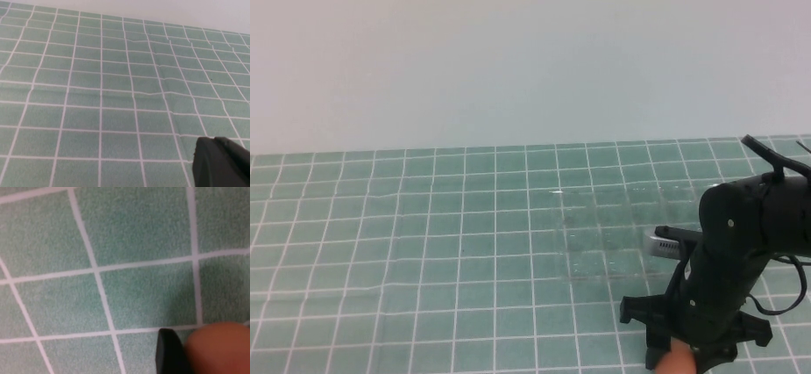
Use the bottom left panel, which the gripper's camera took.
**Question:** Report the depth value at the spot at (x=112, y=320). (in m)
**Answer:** Along the camera's viewing axis, the spot at (x=112, y=320) is 0.146m out.

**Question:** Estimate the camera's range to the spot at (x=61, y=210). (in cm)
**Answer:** The spot at (x=61, y=210) sits 12.0cm from the camera.

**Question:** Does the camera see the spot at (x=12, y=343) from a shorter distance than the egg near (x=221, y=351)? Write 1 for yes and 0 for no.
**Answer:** 0

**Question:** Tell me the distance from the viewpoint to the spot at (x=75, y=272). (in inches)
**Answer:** Measured from the camera, the spot at (x=75, y=272) is 5.3in away.

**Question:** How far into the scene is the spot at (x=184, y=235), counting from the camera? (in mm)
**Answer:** Measured from the camera, the spot at (x=184, y=235) is 118mm away.

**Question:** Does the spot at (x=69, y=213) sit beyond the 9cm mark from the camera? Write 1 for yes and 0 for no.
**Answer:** 1

